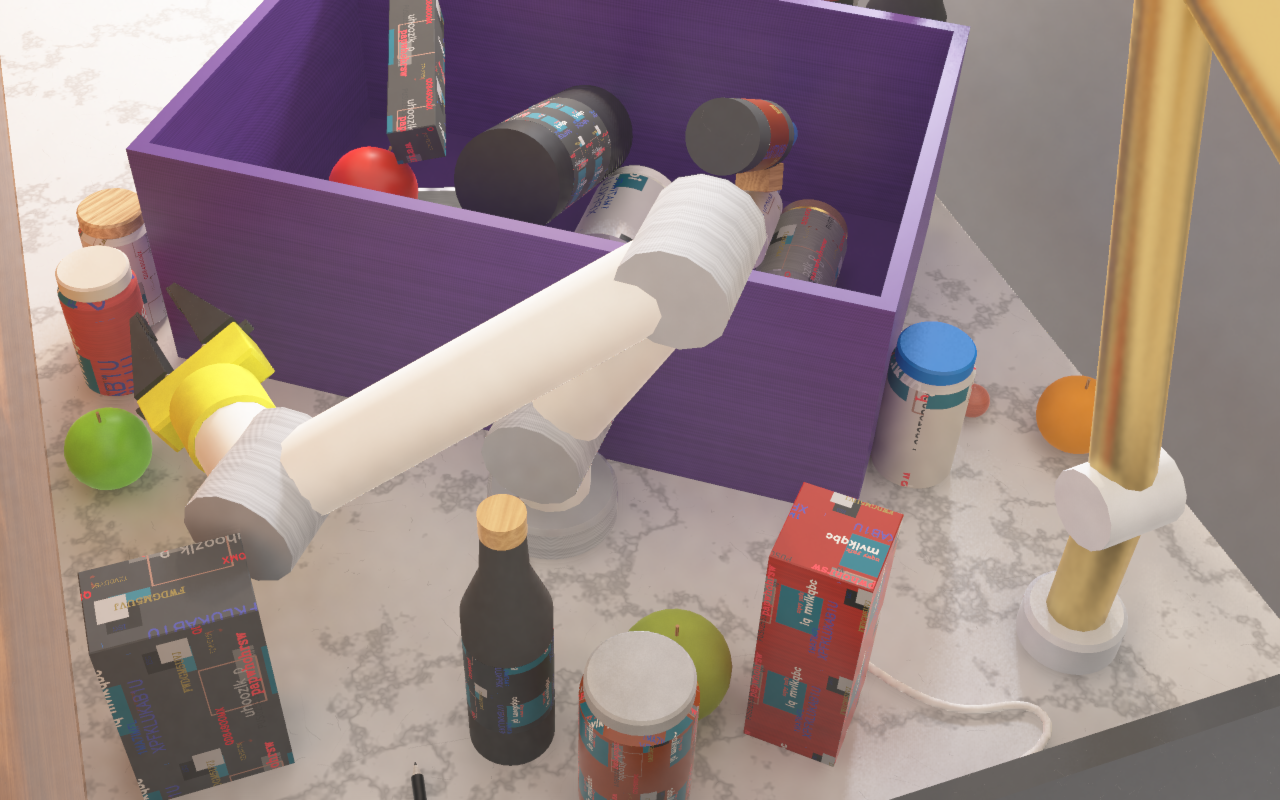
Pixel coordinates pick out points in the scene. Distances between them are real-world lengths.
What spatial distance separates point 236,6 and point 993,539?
1.075 metres

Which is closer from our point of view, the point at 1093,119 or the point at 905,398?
the point at 905,398

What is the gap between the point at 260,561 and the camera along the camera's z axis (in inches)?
38.51

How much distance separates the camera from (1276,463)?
1.303 meters

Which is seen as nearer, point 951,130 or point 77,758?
point 77,758

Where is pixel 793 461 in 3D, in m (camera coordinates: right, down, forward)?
(0.121, 0.048, 1.186)

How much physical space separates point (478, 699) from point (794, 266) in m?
0.508

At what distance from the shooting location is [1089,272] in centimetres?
150.9

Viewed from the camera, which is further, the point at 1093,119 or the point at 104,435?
the point at 1093,119

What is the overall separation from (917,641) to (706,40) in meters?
0.601

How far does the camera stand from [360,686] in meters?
1.081

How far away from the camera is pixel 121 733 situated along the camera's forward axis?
0.947m

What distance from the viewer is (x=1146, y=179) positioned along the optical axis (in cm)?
87.9

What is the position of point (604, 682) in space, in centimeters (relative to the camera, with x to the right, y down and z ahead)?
(-2.2, 17.3, 92.5)

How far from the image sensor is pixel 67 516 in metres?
1.185

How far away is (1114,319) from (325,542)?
2.006 ft

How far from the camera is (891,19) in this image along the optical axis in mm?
1334

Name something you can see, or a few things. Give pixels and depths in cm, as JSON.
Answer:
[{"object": "block", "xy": [761, 179], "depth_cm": 132.2}]
